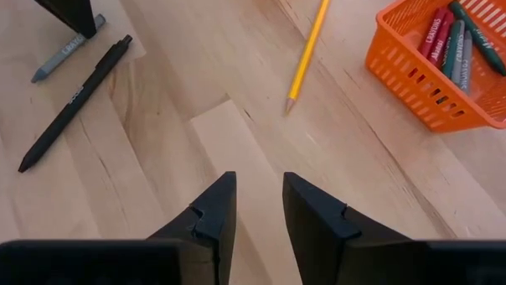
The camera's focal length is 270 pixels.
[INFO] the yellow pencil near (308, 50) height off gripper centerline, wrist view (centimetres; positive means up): 4
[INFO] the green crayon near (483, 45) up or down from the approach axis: up
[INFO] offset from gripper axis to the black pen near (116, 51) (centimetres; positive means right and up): (-12, 4)
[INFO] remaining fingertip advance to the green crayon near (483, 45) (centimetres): 17
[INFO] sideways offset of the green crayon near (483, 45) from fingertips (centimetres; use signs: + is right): 22
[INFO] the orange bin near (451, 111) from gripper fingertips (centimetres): 17
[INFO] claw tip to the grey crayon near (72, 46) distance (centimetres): 24
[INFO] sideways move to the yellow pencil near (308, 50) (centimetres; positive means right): 5
